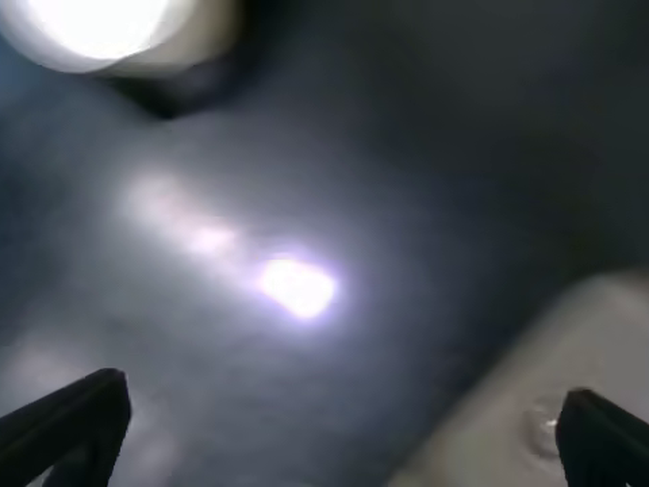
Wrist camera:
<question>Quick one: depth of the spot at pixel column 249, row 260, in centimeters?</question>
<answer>26.2</answer>
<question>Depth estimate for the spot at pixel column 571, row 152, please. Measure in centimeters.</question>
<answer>22.5</answer>
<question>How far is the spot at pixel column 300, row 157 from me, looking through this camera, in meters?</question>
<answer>0.245</answer>
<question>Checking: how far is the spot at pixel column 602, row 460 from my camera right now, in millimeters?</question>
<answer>79</answer>
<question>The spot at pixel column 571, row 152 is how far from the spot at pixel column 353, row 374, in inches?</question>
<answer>7.0</answer>
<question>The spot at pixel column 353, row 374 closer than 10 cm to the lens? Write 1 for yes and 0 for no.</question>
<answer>0</answer>
